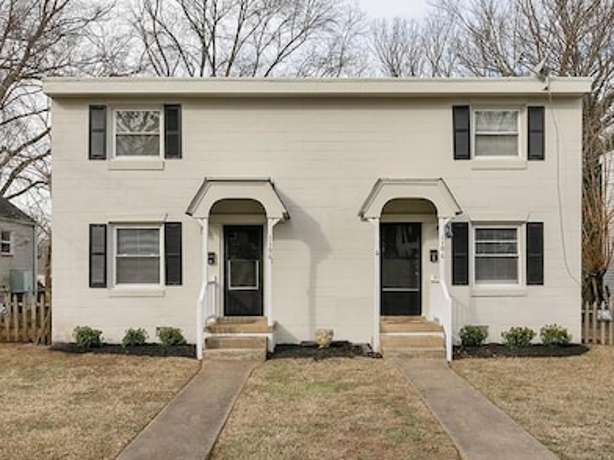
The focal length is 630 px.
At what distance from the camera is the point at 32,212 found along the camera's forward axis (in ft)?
94.0

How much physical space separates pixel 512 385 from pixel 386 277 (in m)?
4.02

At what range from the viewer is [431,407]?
7.83 m

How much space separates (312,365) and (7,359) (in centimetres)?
542

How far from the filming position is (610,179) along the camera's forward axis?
58.9 ft

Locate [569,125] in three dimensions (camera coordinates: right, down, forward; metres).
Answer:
(5.08, -2.02, 12.12)

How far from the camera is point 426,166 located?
1224cm

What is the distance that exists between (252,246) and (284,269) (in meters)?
0.87

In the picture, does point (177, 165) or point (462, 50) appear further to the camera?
point (462, 50)

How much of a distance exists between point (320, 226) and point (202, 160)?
260cm

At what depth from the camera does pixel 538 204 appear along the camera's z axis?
1218 cm

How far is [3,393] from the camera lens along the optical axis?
28.6 feet

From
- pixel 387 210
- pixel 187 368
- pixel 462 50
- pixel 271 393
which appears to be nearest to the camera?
pixel 271 393

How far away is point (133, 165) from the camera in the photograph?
482 inches

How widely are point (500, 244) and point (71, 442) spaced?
8628 mm

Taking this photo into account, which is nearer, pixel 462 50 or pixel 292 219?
pixel 292 219

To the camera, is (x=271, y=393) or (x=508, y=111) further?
(x=508, y=111)

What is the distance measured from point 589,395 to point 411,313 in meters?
4.61

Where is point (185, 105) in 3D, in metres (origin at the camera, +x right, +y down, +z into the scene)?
(-2.35, -2.42, 12.21)

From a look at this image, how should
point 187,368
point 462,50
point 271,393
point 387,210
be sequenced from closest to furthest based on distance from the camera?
point 271,393
point 187,368
point 387,210
point 462,50

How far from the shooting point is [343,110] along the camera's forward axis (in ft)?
40.2

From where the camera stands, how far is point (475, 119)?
483 inches

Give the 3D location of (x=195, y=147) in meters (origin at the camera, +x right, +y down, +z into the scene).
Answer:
(-2.16, -1.60, 12.26)
